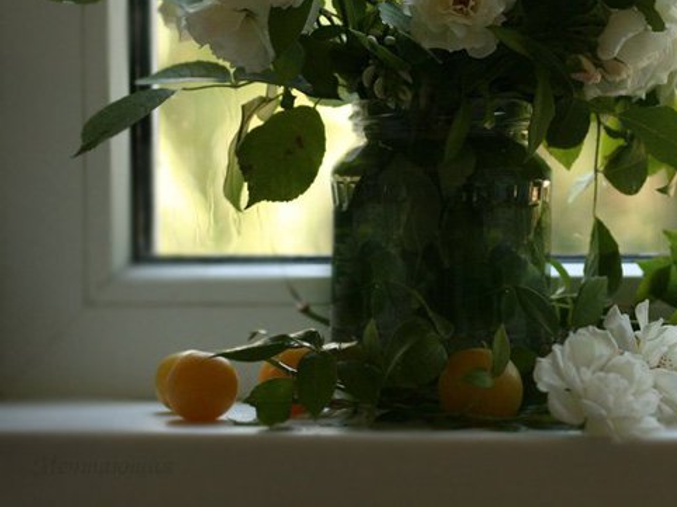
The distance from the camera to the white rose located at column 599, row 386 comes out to 84 centimetres.
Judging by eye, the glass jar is 89 centimetres from the camera.
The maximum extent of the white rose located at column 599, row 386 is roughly 6 centimetres.
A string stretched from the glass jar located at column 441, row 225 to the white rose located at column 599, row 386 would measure 11 centimetres.
